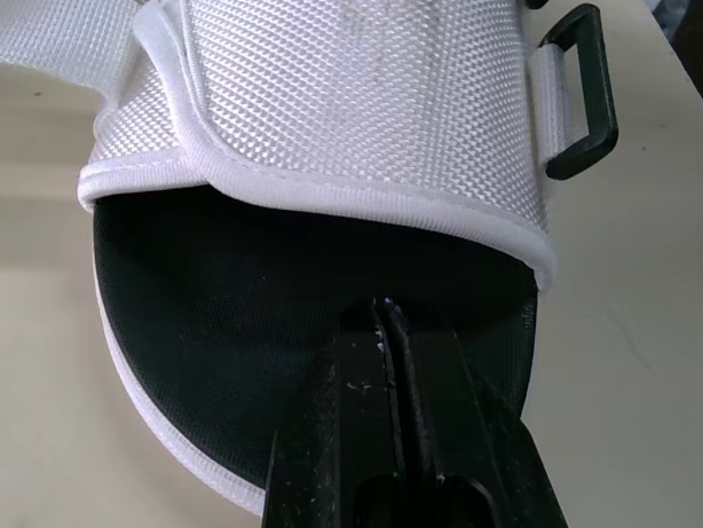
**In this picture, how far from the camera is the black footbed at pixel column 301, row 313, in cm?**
Approximately 10.4 cm.

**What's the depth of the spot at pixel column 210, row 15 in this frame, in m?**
Approximately 0.101 m.

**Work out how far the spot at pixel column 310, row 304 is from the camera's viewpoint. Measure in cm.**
Approximately 10.4 cm.

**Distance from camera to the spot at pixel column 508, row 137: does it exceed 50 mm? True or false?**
True.

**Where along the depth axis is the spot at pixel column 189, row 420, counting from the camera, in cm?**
Approximately 9.6 cm.

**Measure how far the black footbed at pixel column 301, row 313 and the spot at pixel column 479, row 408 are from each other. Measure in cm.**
Approximately 4.8 cm.

